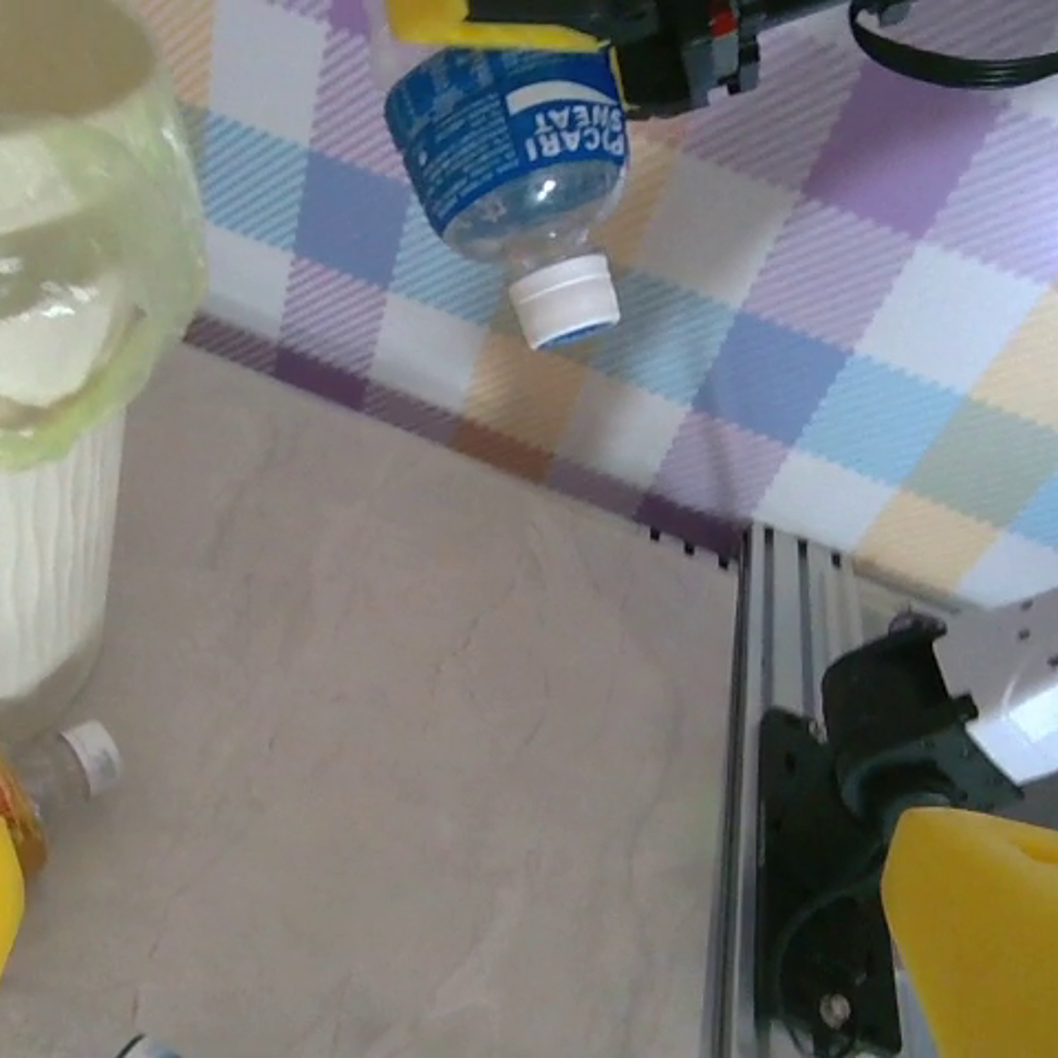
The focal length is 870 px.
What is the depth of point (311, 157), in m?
0.671
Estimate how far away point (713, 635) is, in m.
0.611
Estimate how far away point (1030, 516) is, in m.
0.667
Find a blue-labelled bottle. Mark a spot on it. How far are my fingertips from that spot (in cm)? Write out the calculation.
Where the fingertips would meet: at (451, 859), depth ≈ 9.3 cm
Blue-labelled bottle: at (512, 137), depth ≈ 23.9 cm
Forward = object depth - fingertip depth = 23.9 - 9.3 = 14.6 cm
Right of the fingertips ≈ 1.8 cm
Down from the fingertips ≈ -14.5 cm
Total distance = √(forward² + right² + down²) = √(14.6² + 1.8² + (-14.5)²) = 20.7 cm
